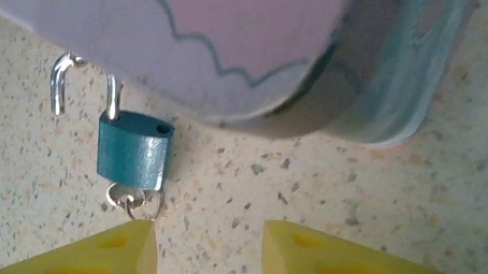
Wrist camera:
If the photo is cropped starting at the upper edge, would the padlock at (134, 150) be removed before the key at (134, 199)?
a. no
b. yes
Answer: b
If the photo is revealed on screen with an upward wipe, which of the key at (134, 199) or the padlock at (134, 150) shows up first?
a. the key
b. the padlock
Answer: a
